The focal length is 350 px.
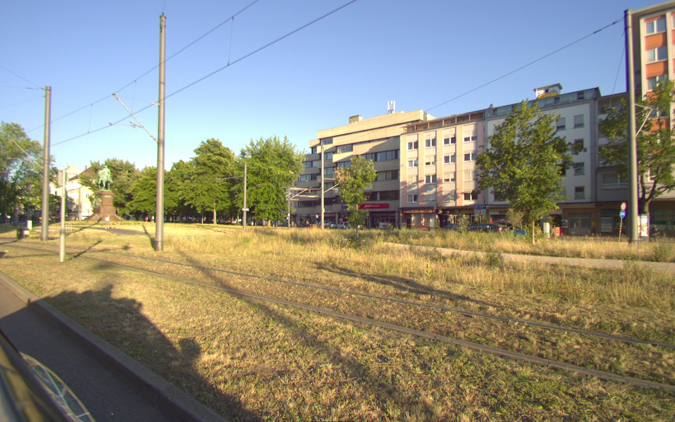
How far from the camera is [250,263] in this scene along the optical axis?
12400 millimetres

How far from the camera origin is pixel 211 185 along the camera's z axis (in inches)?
2539

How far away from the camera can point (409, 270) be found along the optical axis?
34.4 feet

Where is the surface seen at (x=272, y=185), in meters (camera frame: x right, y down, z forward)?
(-10.24, -4.04, 60.44)

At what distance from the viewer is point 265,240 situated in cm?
2360

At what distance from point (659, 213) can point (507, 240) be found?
3490 centimetres

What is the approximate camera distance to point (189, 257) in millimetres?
14422

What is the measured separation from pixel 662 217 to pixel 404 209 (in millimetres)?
31845

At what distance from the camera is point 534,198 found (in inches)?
659

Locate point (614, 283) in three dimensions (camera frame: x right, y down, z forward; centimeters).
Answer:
(661, 168, 821)

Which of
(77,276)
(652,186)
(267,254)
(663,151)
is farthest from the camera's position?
(652,186)

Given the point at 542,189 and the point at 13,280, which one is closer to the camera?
the point at 13,280

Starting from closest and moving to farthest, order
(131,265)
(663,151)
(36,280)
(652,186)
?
(36,280), (131,265), (663,151), (652,186)

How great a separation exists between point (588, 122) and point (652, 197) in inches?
618

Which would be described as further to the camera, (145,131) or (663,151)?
(663,151)

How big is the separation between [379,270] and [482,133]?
48008 mm

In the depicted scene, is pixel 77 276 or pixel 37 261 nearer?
pixel 77 276

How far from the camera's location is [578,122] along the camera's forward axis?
44498 mm

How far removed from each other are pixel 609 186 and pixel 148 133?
49.8m

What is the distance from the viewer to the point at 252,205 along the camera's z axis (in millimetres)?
59951

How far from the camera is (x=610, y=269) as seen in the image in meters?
10.1

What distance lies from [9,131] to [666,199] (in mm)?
114098

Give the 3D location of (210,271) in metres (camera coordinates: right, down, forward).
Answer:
(-3.72, 1.82, 10.69)
